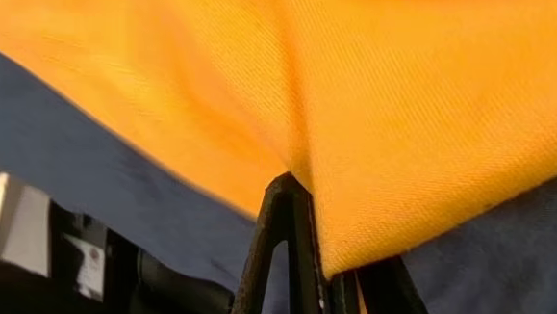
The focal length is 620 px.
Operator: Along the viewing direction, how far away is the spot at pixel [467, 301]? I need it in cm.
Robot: 14.5 centimetres
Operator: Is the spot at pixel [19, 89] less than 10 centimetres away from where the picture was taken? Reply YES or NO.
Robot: NO
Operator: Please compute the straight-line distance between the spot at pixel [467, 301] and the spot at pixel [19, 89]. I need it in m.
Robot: 0.149 metres
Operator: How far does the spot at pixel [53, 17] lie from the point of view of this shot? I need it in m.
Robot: 0.143 metres
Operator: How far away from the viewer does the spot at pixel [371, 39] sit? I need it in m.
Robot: 0.109 metres
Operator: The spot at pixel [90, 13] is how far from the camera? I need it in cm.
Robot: 13.9 centimetres
